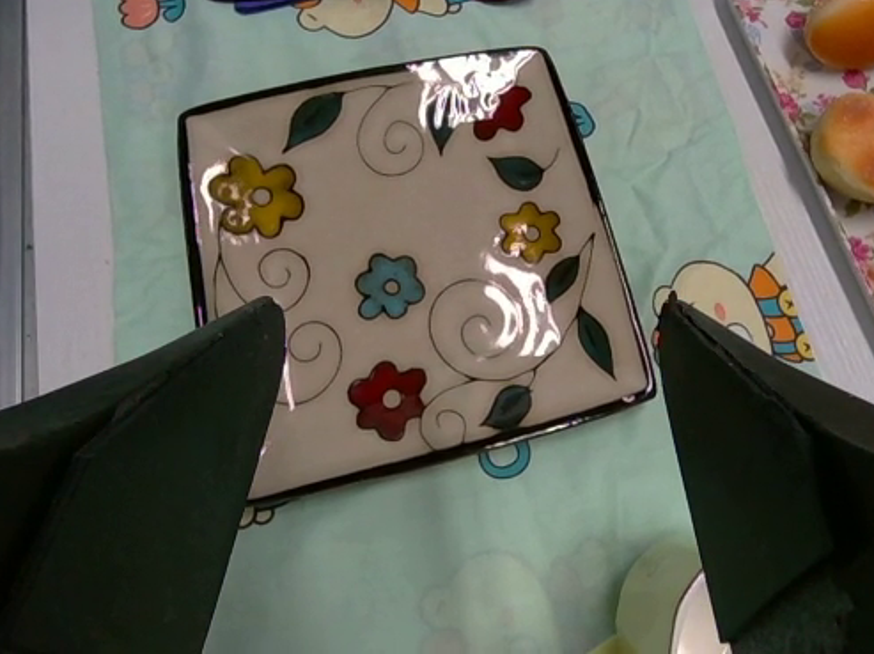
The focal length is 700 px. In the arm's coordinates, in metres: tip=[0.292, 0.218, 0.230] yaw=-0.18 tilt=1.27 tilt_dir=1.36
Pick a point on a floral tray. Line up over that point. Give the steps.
Floral tray: pixel (412, 206)
Spot straight below the gripper: (444, 428)
Error right in the image ≈ -0.022 m
Error up in the image ≈ 0.117 m
Image right, in the arm's axes = (cos(yaw), sin(yaw)) = (cos(-0.18), sin(-0.18)) = (0.984, -0.179)
Image up, in the arm's axes = (-sin(yaw), cos(yaw)) = (0.179, 0.984)
Move = error right × image right + error up × image up = -0.022 × (0.984, -0.179) + 0.117 × (0.179, 0.984) = (-0.001, 0.119) m
New position = tip + move = (0.292, 0.218) + (-0.001, 0.119) = (0.291, 0.337) m
Distance to move = √((-0.001)² + 0.119²) = 0.119 m
Lined up to begin with (within 0.02 m)? 0.119 ≥ 0.02, so no
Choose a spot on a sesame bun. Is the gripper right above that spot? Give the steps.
Sesame bun: pixel (867, 149)
Spot straight below the gripper: (444, 428)
Error right in the image ≈ 0.220 m
Error up in the image ≈ 0.145 m
Image right, in the arm's axes = (cos(yaw), sin(yaw)) = (cos(-0.18), sin(-0.18)) = (0.984, -0.179)
Image up, in the arm's axes = (-sin(yaw), cos(yaw)) = (0.179, 0.984)
Move = error right × image right + error up × image up = 0.220 × (0.984, -0.179) + 0.145 × (0.179, 0.984) = (0.242, 0.103) m
New position = tip + move = (0.292, 0.218) + (0.242, 0.103) = (0.534, 0.321) m
Distance to move = √(0.242² + 0.103²) = 0.263 m
Lined up (within 0.02 m)? 0.263 ≥ 0.02, so no
